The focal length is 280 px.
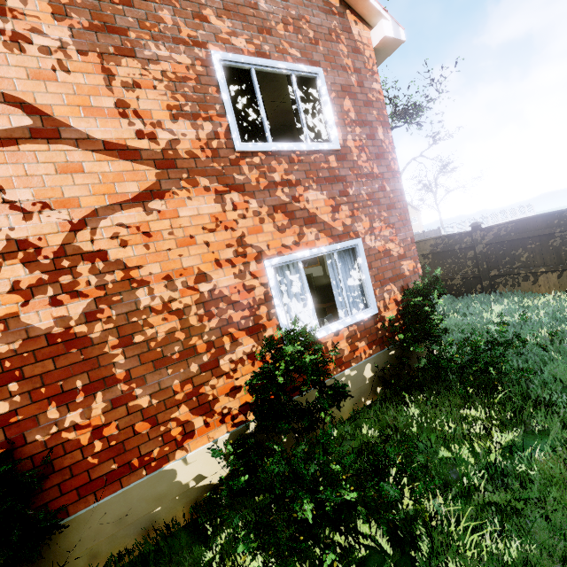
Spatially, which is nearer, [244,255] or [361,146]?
[244,255]

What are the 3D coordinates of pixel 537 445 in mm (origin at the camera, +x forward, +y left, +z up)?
(3225, -2887, -1839)

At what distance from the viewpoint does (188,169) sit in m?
3.72

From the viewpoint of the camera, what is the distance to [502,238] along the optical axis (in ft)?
28.1

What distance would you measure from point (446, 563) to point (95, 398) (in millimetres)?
3617

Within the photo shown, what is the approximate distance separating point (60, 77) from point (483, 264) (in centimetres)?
1088

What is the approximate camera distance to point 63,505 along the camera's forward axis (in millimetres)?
2793

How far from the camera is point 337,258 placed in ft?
16.5

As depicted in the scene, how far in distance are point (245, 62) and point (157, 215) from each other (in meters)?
2.73

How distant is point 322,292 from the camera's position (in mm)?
8711

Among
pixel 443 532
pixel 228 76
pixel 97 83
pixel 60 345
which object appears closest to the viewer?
pixel 443 532

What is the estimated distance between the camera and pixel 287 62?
4559 millimetres

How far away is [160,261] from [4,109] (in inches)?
81.8

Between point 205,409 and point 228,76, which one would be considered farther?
point 228,76

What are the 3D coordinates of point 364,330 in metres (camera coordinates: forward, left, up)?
(5.05, -1.44, -0.84)

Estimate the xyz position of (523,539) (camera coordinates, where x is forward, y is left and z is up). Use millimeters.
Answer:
(2195, -1856, -1986)

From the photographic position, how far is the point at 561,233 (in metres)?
7.47

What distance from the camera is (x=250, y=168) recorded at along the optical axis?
13.6ft

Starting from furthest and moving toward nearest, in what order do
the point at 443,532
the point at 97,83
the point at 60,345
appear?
1. the point at 97,83
2. the point at 60,345
3. the point at 443,532

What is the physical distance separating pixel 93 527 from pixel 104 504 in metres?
0.22

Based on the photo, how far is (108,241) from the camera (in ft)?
10.6

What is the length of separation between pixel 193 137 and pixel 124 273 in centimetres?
200

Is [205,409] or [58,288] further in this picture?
[205,409]
